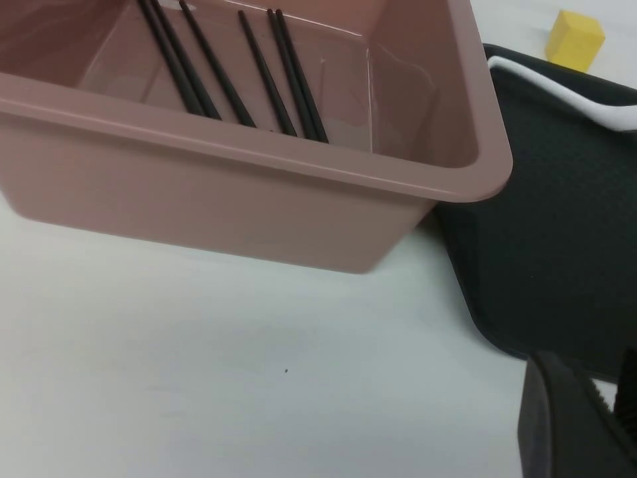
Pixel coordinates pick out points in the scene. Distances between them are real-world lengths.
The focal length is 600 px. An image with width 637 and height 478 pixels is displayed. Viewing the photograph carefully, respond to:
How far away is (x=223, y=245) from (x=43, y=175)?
0.077 metres

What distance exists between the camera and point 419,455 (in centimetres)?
22.9

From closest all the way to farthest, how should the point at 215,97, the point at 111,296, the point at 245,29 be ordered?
the point at 111,296 < the point at 215,97 < the point at 245,29

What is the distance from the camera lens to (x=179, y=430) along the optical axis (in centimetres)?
21.9

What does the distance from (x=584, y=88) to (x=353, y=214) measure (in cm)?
31.9

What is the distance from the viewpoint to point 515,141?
1.297 ft

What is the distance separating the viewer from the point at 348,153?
218 millimetres

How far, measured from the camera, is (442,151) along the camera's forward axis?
0.271 metres

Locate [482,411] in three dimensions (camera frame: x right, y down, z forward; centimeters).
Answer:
(6.9, 7.3, 24.8)

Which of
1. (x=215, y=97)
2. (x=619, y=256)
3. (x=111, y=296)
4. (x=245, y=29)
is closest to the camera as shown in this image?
(x=111, y=296)

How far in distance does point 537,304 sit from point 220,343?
6.07 inches

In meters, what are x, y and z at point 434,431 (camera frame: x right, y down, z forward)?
(0.047, 0.077, 0.237)

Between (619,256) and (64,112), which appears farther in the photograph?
(619,256)

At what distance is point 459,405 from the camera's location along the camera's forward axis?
9.76 inches

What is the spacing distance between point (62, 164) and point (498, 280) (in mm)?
202

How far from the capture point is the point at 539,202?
13.87 inches

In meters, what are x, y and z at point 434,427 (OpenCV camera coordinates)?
(0.047, 0.076, 0.239)

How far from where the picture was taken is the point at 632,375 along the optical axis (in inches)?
4.20

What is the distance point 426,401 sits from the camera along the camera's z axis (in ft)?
0.808

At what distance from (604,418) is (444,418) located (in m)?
0.165

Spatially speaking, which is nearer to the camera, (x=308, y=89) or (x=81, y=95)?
(x=81, y=95)

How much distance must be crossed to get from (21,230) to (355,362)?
155 mm

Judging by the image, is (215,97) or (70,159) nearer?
(70,159)
